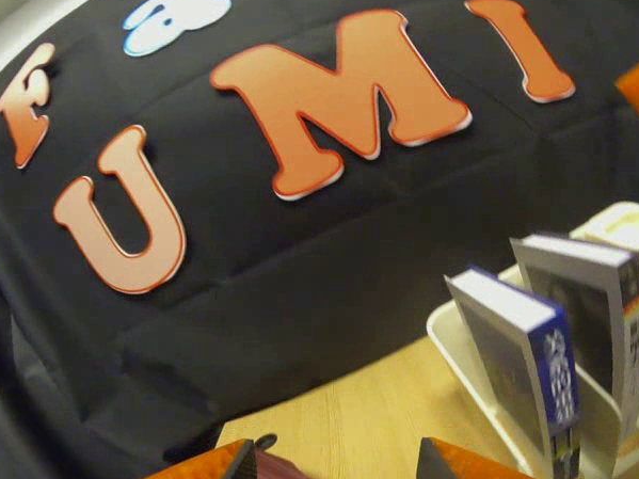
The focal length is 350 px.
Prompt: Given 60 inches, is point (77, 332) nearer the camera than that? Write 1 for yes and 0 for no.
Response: 1

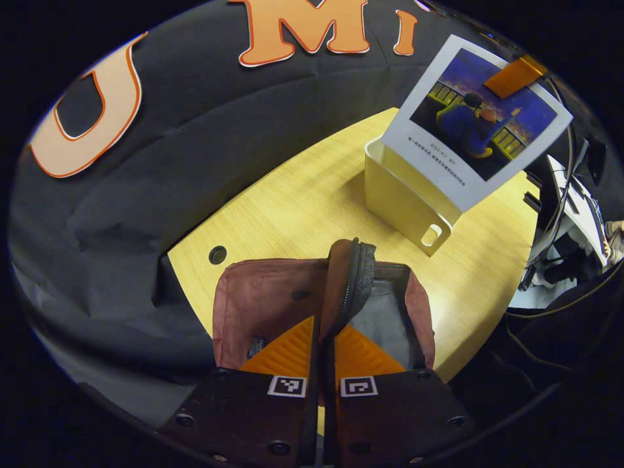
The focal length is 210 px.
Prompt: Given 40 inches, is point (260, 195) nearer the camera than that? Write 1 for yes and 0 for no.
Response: 1

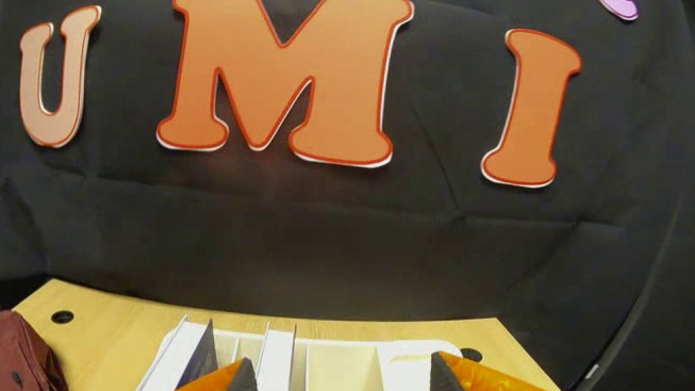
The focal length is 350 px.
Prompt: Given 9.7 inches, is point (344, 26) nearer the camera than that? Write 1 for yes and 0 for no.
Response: 0

